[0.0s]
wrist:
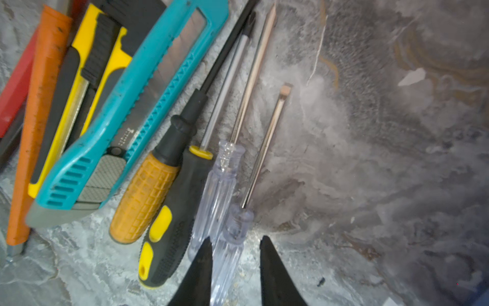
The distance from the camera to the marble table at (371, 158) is 4 inches.
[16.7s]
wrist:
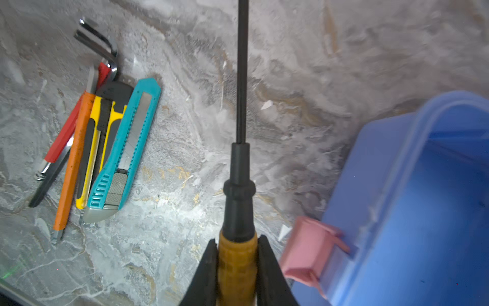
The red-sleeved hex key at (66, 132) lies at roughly 8 inches from the camera.
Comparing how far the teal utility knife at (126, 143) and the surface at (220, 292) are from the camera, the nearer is the surface at (220, 292).
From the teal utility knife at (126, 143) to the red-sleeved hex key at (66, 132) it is 3 inches.
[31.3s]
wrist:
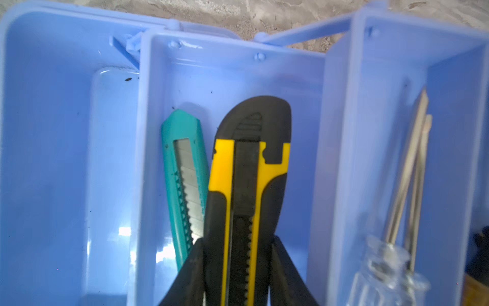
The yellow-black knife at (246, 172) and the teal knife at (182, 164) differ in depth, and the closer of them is the yellow-black knife.
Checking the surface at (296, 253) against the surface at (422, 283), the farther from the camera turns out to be the surface at (296, 253).
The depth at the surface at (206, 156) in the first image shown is 4 inches.
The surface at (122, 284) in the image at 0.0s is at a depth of 5 inches.
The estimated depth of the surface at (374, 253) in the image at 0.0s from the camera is 4 inches.
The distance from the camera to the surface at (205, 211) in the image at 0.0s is 4 inches.
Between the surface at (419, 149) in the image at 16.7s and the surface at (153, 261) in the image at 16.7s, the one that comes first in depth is the surface at (419, 149) in the image at 16.7s.
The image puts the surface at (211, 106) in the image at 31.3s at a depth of 4 inches.
